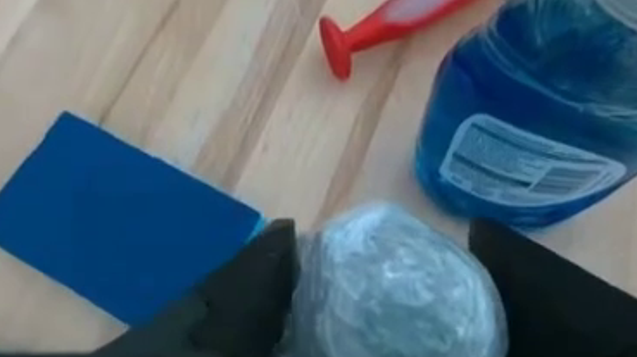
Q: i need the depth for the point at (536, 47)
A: roughly 13.2 centimetres
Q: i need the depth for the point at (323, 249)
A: roughly 8.1 centimetres
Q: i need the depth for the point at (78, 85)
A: roughly 26.3 centimetres
